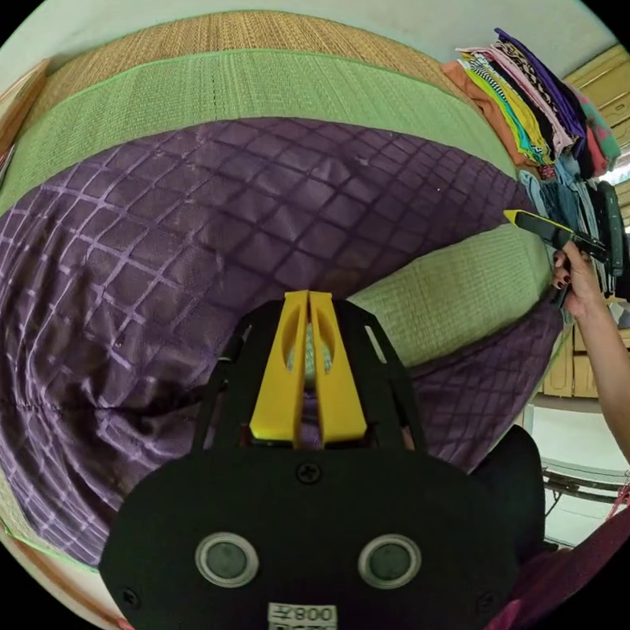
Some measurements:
Comparing the spot at pixel (118, 359) with the spot at pixel (412, 109), the nearer to the camera is the spot at pixel (118, 359).
The estimated depth of the spot at pixel (357, 133) from the camera is 30 cm.
The segment joining the spot at pixel (118, 359) and the spot at pixel (371, 181) has a length of 39 cm.
As the crow flies, the spot at pixel (505, 335) to the spot at pixel (175, 425) is 52 cm.
The additional distance from the camera to the spot at pixel (419, 286), beyond the spot at pixel (175, 425), is 13 cm.
Along the camera's viewing axis, the spot at pixel (505, 335) is 34 cm out.
